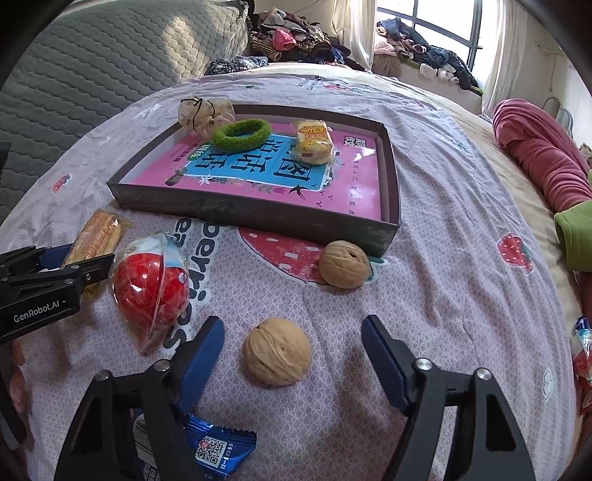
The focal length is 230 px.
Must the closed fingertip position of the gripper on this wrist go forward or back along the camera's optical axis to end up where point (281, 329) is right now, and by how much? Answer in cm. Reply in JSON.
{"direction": "back", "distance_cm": 2.6}

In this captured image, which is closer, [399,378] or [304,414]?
[399,378]

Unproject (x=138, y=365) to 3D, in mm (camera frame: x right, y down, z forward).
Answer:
(-96, 66, 105)

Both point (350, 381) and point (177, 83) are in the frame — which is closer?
point (350, 381)

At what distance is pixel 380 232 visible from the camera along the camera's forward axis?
15.4 cm

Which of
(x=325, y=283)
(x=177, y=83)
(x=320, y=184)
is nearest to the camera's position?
(x=325, y=283)

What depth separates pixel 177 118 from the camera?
0.347m

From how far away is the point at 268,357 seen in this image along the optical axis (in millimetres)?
95

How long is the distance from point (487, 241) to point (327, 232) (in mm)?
185

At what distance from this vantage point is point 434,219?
7.72 inches

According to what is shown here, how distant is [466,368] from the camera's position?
10.6 cm

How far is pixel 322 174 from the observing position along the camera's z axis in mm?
229

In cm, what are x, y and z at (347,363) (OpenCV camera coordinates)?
(3.0, 5.8, 11.5)

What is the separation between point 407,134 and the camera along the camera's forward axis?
0.312 metres

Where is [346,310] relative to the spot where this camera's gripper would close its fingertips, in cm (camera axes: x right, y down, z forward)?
(3.2, -0.4, 0.9)

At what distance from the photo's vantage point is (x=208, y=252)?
168 millimetres

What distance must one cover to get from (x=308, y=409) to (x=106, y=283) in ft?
0.585

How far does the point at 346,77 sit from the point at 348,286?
1039 millimetres

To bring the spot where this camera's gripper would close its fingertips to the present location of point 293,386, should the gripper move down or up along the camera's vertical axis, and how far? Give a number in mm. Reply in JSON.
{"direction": "down", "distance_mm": 31}

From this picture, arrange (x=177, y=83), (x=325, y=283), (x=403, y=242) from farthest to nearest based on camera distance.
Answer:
(x=177, y=83) > (x=403, y=242) > (x=325, y=283)

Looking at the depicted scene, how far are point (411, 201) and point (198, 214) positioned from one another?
0.698 ft

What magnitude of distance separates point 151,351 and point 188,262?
0.238ft

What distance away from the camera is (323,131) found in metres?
0.240

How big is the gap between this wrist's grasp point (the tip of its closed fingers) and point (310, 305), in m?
0.016

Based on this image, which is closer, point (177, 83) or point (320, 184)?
point (320, 184)

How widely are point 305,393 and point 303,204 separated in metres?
0.151

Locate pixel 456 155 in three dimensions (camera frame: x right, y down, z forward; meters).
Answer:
(0.291, -0.185, 0.301)
